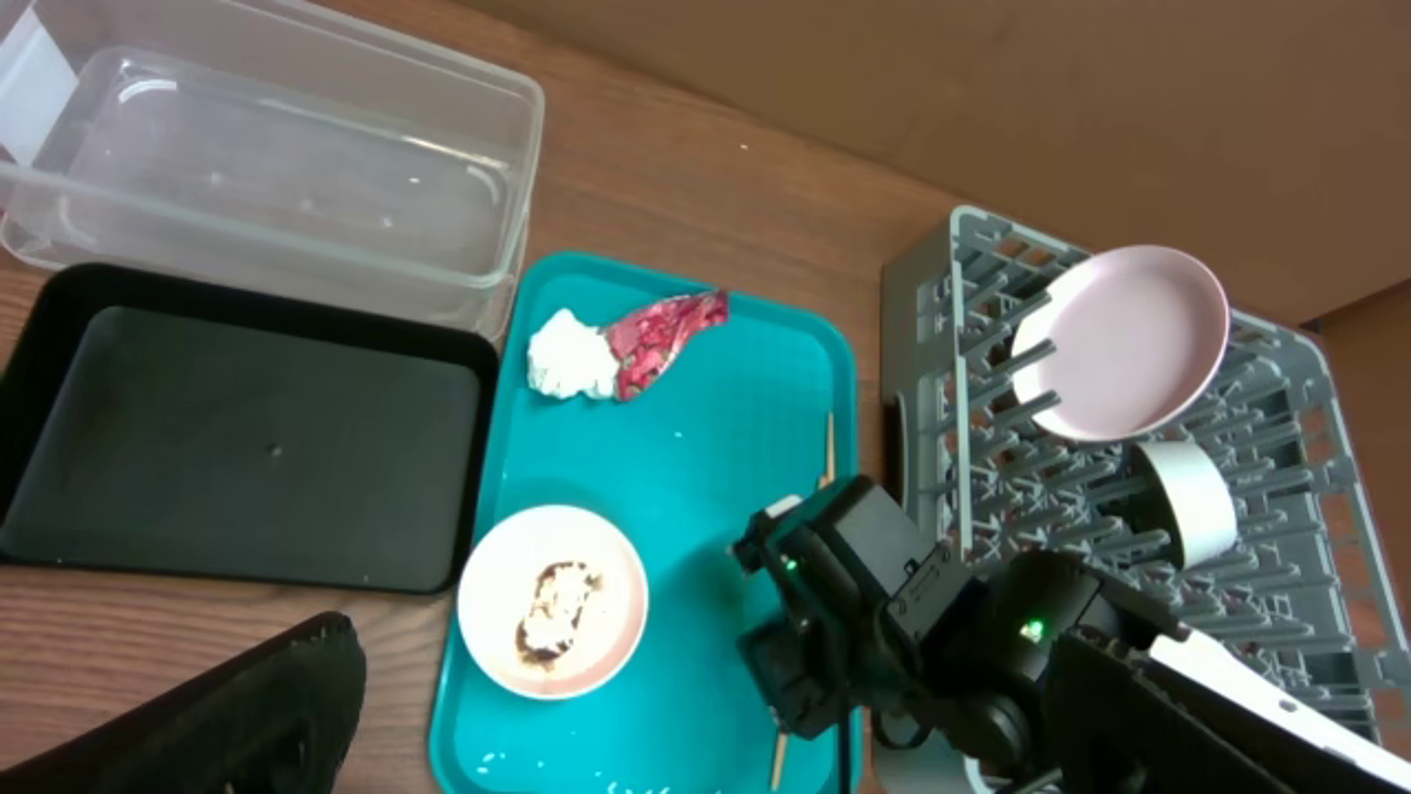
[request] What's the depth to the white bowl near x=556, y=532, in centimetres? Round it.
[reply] 49 centimetres
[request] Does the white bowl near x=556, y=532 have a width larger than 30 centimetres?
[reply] No
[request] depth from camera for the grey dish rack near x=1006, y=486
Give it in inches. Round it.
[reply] 26 inches
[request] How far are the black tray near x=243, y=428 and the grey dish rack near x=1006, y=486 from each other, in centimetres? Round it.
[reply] 61 centimetres
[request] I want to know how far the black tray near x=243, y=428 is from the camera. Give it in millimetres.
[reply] 468 millimetres
